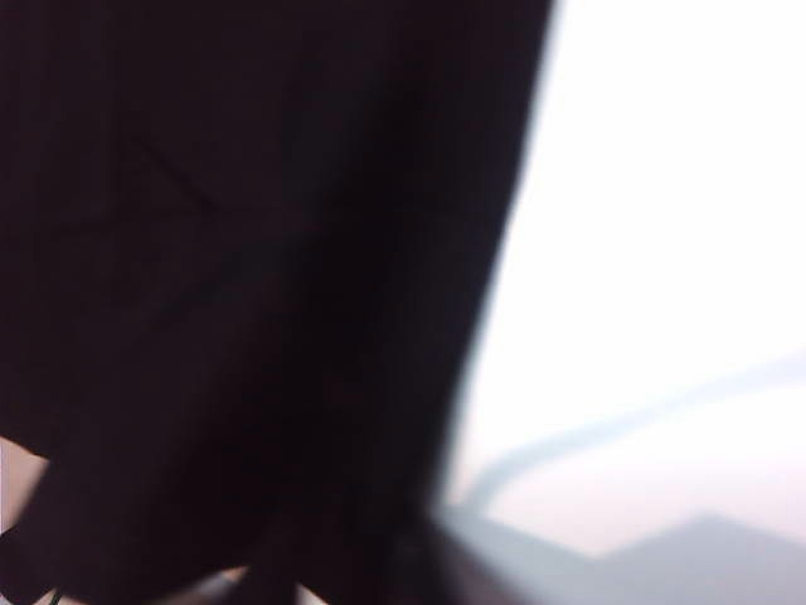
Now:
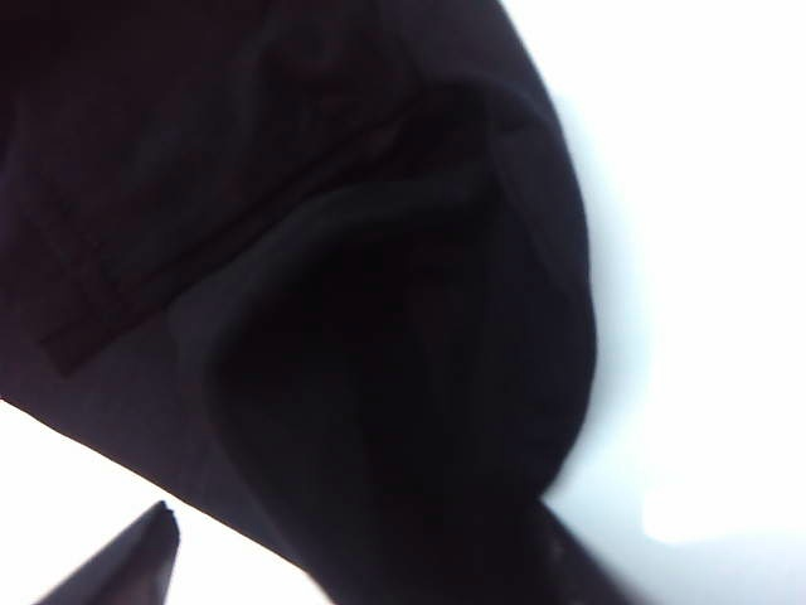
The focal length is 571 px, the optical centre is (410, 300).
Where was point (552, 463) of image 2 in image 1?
moved
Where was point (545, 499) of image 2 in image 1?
moved
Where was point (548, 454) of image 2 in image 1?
moved
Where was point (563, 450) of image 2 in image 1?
moved
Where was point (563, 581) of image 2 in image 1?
on the gripper
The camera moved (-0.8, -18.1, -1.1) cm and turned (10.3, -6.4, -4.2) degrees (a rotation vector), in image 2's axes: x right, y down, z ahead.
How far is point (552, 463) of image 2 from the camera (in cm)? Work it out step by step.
In image 1: it moved, so can't triangulate
Estimated depth ≈ 10.1 cm
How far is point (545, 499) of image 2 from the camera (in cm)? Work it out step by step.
In image 1: it moved, so can't triangulate
Estimated depth ≈ 10.2 cm
